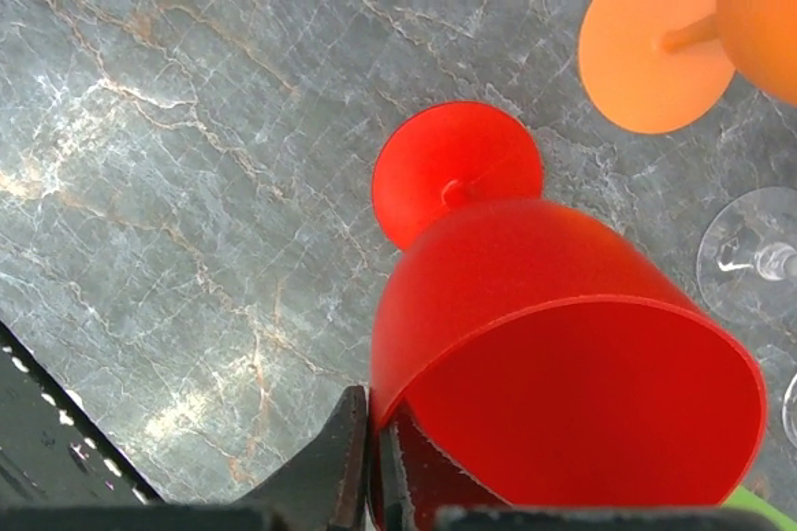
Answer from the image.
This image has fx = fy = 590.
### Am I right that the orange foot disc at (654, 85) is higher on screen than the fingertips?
Yes.

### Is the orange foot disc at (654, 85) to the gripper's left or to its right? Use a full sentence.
Measured against the claw, the orange foot disc at (654, 85) lies right.

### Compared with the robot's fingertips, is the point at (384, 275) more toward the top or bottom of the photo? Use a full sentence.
The point at (384, 275) is closer to the top edge than the robot's fingertips.

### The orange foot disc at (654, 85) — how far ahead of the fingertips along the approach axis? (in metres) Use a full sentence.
To be level with the orange foot disc at (654, 85), the gripper must still advance 0.170 metres.

